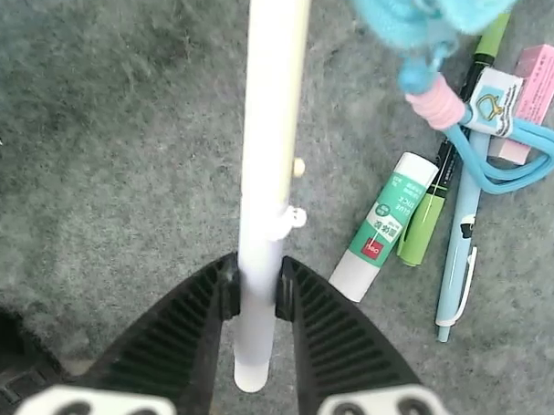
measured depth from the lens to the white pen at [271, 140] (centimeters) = 10.4
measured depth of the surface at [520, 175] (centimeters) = 22.2
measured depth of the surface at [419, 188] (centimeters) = 20.7
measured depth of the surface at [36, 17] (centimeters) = 19.5
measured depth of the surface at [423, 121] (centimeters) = 21.8
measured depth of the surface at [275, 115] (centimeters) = 10.1
